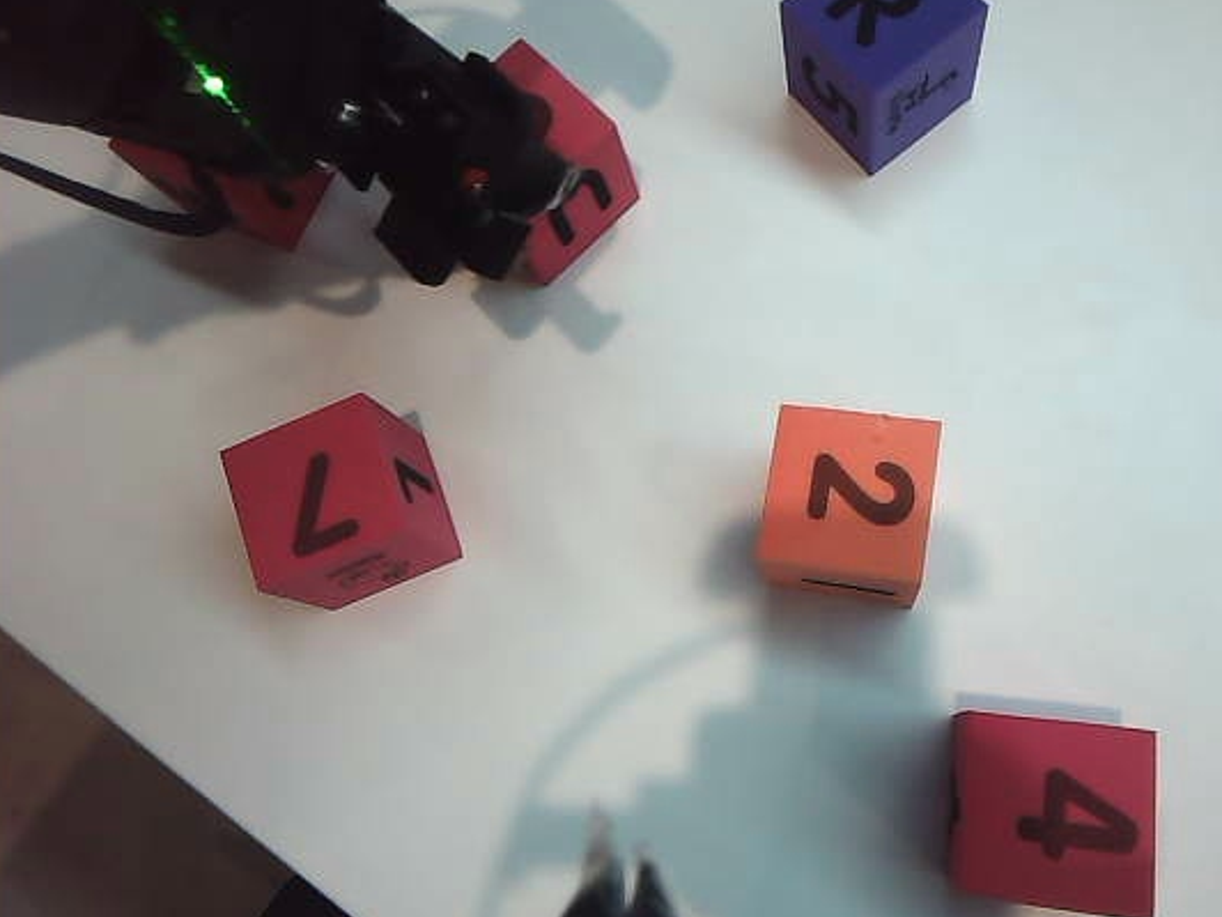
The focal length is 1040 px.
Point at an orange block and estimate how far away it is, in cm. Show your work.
Position in the image: (851, 490)
Endpoints: (768, 492), (929, 515)
Apparent span = sqrt((929 - 768)**2 + (515 - 492)**2) = 163 px
Actual span ~ 4.9 cm
Distance = focal length * actual span / apparent span = 1040 * 4.9 / 163 = 31.3 cm
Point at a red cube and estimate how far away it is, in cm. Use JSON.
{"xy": [584, 134], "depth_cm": 35.7}
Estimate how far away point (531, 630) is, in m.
0.366
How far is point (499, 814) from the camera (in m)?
0.352
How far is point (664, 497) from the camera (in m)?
0.373
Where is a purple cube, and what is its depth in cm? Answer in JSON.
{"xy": [880, 31], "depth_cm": 35.3}
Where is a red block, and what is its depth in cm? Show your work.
Position in the image: (334, 490)
Endpoints: (244, 542), (432, 466)
Apparent span = sqrt((432 - 244)**2 + (542 - 466)**2) = 203 px
Actual span ~ 6.7 cm
Distance = focal length * actual span / apparent span = 1040 * 6.7 / 203 = 34.3 cm
